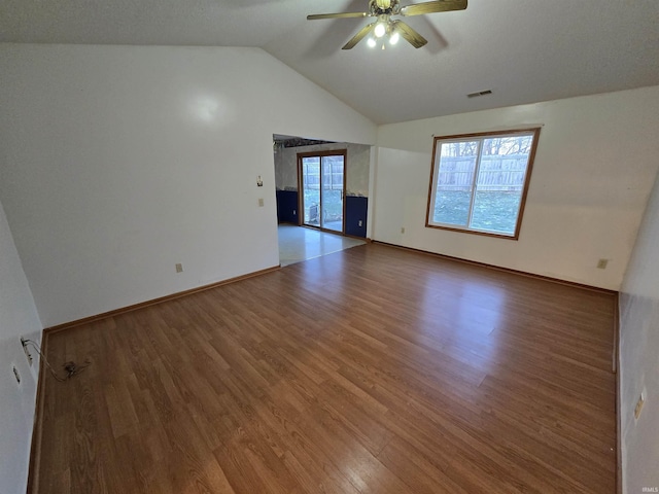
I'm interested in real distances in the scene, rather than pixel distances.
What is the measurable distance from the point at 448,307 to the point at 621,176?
2442 mm

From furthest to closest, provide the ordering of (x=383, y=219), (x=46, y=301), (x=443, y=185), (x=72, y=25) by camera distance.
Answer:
(x=383, y=219), (x=443, y=185), (x=46, y=301), (x=72, y=25)

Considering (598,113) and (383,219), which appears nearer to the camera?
(598,113)

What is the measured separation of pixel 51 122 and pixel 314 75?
2882 millimetres

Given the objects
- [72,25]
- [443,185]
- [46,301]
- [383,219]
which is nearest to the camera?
[72,25]

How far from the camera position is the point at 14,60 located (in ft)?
6.37

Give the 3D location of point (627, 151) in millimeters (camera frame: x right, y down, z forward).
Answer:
(3253, -1040, 2773)

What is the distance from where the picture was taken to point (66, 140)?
2.20 meters

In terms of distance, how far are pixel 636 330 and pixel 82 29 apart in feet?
14.8

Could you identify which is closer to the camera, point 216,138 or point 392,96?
point 216,138

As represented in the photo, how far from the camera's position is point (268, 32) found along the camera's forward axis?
2691mm

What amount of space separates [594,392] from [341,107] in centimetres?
439

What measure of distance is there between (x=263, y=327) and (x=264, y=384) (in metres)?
0.71

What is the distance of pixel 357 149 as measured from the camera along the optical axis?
5.39 metres

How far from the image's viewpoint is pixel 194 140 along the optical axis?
285 centimetres

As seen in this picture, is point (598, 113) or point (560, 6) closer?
point (560, 6)

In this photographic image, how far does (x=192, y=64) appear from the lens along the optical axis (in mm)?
2713

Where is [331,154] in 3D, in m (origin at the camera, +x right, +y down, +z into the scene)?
(0.04, -2.15, 5.92)

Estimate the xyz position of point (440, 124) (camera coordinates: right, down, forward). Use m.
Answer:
(1.79, -1.99, 4.10)

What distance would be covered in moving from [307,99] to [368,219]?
2.61 metres

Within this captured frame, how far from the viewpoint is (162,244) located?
2855mm

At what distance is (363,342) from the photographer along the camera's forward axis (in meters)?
2.20

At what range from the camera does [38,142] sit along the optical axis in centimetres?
210
